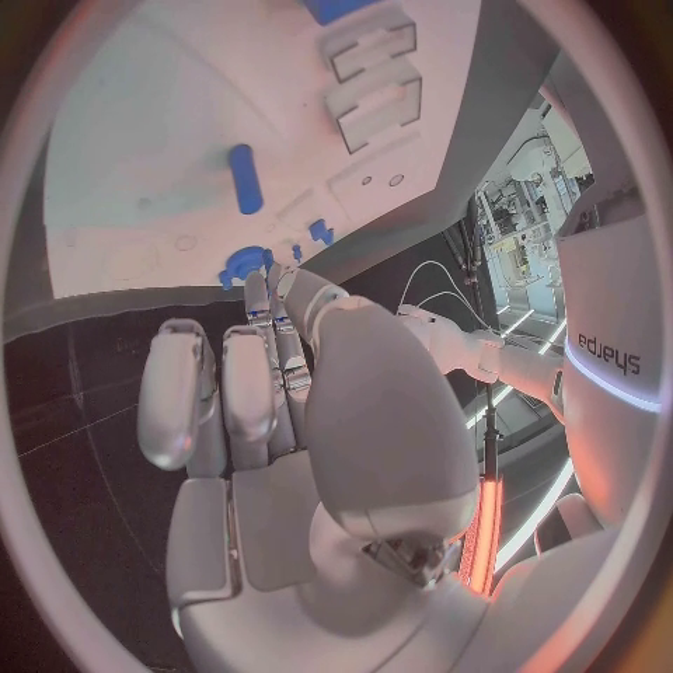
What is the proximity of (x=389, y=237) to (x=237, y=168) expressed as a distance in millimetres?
430

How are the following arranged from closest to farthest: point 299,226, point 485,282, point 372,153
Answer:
1. point 372,153
2. point 299,226
3. point 485,282

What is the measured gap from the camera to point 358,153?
15.1 centimetres

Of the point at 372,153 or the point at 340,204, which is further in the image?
the point at 340,204

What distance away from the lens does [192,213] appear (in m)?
0.132

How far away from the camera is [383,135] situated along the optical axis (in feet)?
0.444

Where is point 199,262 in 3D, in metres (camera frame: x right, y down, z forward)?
(-0.167, -0.075, 0.202)

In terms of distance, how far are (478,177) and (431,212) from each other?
0.448 ft

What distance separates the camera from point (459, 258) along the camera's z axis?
1.973 ft

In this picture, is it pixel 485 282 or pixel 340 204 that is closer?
pixel 340 204

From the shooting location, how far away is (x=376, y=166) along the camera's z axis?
17.6cm

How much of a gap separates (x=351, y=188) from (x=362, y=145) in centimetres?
8.1

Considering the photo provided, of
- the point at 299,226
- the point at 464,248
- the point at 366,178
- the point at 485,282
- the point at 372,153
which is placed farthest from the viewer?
the point at 485,282

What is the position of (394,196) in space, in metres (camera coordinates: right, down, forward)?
(0.103, -0.176, 0.257)

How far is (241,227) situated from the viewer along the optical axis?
7.44 inches

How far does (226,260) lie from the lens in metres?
0.231

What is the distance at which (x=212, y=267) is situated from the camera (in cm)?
22.7

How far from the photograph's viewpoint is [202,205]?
13.1cm

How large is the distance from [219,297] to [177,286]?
11.6cm

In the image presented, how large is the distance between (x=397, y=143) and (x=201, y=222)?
0.209m

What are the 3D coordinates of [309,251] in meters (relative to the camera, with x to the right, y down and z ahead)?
(-0.038, -0.124, 0.332)

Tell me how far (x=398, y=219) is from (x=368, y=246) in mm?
107

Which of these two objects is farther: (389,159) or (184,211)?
(389,159)
